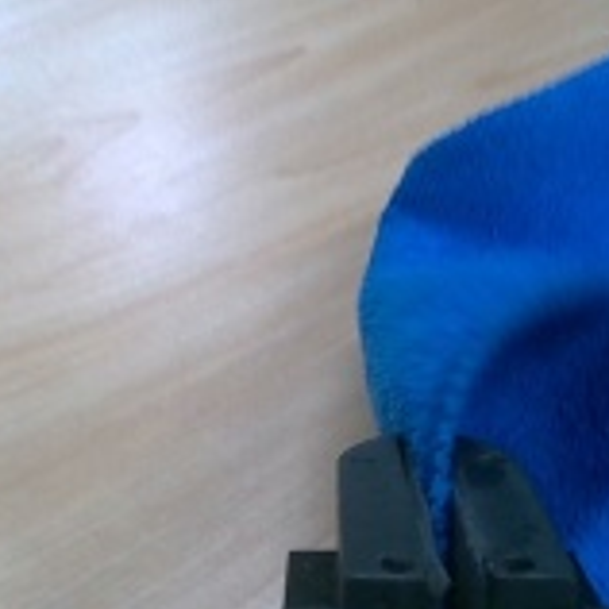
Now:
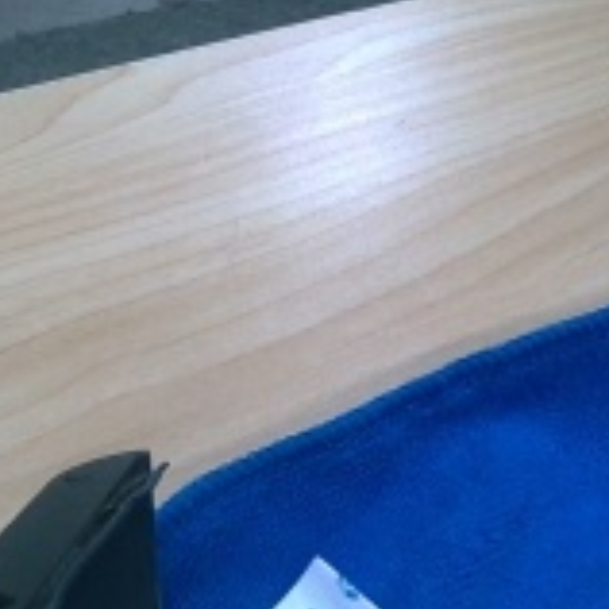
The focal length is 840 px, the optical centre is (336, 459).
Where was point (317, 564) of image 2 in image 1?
moved
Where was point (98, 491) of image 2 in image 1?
on the gripper
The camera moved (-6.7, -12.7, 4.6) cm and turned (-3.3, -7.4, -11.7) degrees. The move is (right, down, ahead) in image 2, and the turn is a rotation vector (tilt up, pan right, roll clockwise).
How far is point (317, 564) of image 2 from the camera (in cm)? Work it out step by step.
Match in image 1: it moved, so can't triangulate
Depth ≈ 18.4 cm
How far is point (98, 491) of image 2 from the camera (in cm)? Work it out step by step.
Match in image 1: it moves with the camera, so can't triangulate
Depth ≈ 9.1 cm
